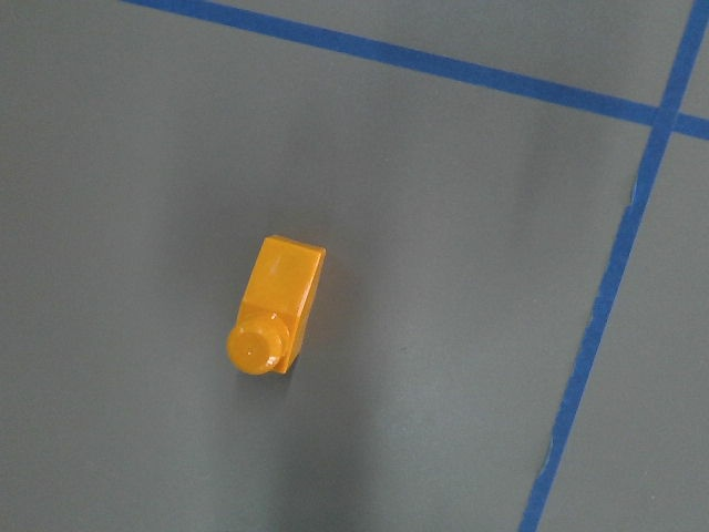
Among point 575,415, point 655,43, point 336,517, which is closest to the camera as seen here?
point 655,43

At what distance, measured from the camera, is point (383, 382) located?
0.30m

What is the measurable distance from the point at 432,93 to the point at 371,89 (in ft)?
0.11

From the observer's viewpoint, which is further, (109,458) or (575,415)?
(109,458)

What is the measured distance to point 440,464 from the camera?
0.983 ft

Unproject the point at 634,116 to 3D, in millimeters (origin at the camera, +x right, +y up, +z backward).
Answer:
(144, 76, -264)

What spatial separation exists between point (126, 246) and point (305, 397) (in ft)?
0.45

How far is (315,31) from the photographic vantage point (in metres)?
0.27

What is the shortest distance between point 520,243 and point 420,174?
6.6cm

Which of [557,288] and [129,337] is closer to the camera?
[557,288]

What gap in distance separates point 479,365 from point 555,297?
56 mm

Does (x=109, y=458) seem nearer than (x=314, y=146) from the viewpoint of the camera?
No

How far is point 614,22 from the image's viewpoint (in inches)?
10.19

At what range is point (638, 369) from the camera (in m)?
0.28

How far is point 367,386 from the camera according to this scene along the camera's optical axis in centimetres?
29.7

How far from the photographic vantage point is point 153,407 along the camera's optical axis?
1.016ft

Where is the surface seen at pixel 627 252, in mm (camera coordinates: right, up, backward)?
(145, 7, -274)

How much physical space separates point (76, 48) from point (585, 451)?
1.195ft

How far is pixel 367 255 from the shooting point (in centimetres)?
28.6

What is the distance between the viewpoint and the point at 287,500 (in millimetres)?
311

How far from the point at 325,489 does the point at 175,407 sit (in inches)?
4.04

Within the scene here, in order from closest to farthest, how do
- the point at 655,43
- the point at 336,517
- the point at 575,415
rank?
the point at 655,43, the point at 575,415, the point at 336,517

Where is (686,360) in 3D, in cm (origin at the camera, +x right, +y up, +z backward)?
(18.1, -5.3, -27.9)
